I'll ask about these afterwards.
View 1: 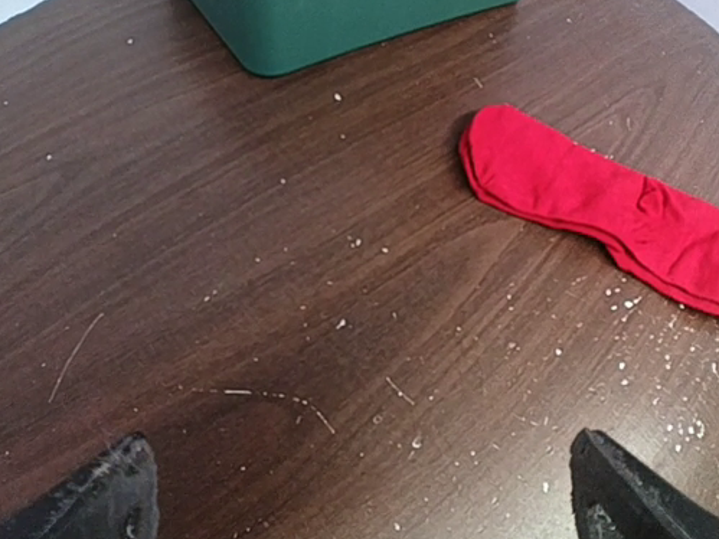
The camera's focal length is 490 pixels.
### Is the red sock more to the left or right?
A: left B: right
B

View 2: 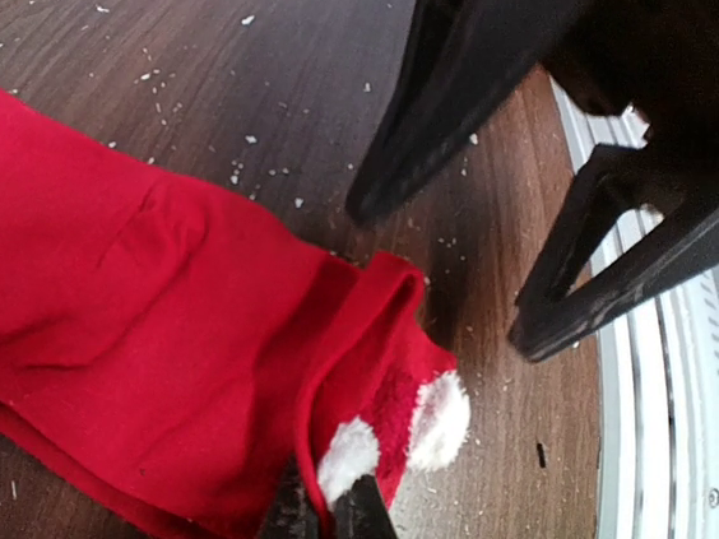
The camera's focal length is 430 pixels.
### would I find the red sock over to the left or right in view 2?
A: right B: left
B

